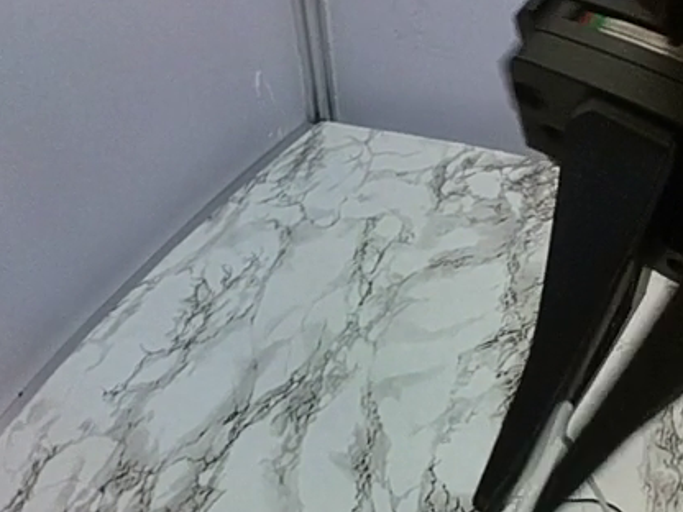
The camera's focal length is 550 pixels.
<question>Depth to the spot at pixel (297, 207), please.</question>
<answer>59.2 centimetres</answer>
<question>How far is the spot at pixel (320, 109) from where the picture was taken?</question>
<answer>77.8 centimetres</answer>
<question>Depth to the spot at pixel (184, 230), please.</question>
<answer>59.4 centimetres</answer>
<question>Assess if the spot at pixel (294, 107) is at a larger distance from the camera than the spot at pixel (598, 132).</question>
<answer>yep</answer>
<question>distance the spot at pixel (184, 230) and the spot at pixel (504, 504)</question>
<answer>54.4 centimetres</answer>
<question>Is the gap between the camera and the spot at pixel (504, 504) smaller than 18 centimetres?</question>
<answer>yep</answer>
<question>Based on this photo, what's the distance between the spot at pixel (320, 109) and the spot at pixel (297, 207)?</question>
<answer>24.5 centimetres</answer>
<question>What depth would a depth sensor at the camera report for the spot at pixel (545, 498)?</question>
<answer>8.8 centimetres</answer>
